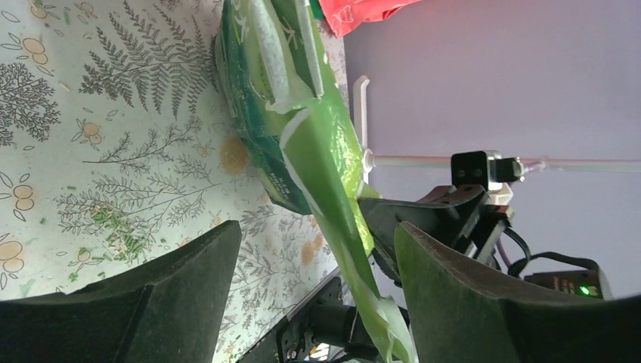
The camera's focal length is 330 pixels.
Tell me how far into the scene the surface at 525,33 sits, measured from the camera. Somewhere near 58.5cm.
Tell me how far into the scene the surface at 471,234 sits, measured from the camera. Somewhere near 26.2cm.
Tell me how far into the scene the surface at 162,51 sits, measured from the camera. Somewhere near 29.6cm.
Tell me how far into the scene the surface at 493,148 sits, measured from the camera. Somewhere near 64.6cm.
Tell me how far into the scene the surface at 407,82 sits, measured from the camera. Somewhere near 69.8cm.
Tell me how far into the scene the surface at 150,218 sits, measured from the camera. Somewhere near 28.2cm.
